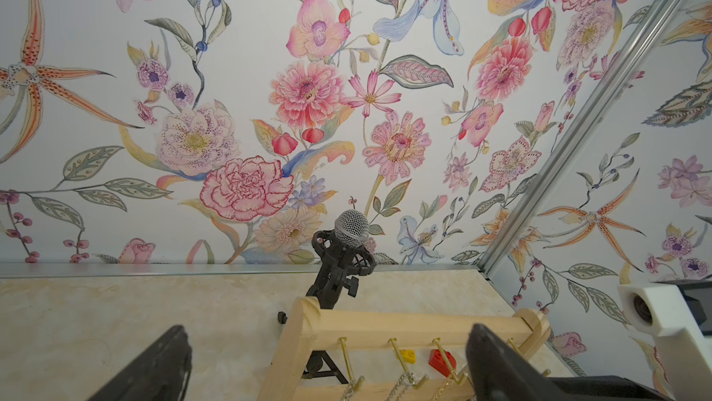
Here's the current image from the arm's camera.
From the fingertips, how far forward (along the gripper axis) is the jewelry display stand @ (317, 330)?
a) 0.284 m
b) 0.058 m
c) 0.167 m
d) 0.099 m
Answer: b) 0.058 m
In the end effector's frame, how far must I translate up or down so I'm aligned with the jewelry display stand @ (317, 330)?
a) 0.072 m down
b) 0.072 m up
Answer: a) 0.072 m down
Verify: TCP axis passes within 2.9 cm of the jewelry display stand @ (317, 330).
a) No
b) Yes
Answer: a) No
